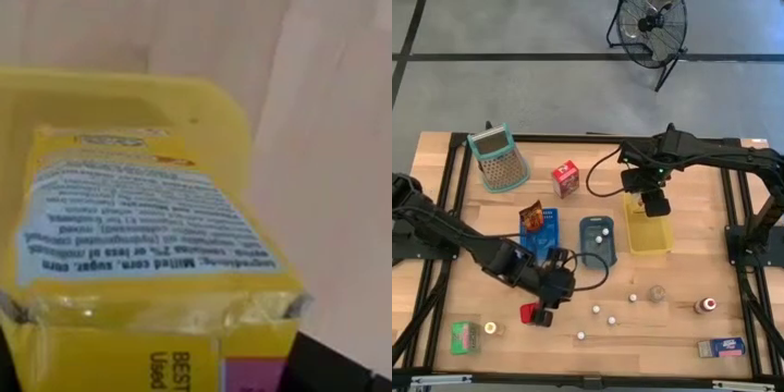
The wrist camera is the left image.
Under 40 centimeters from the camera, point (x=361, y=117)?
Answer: yes
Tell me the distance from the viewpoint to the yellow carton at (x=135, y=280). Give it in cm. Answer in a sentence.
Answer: The z-distance from the camera to the yellow carton at (x=135, y=280) is 7.4 centimeters.
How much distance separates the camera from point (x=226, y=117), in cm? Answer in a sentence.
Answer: The camera is separated from point (x=226, y=117) by 24.1 centimeters.
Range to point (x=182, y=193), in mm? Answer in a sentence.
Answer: The distance from the camera to point (x=182, y=193) is 105 millimeters.
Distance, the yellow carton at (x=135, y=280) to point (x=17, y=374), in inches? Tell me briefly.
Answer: Straight-line distance, the yellow carton at (x=135, y=280) to point (x=17, y=374): 0.8 inches.
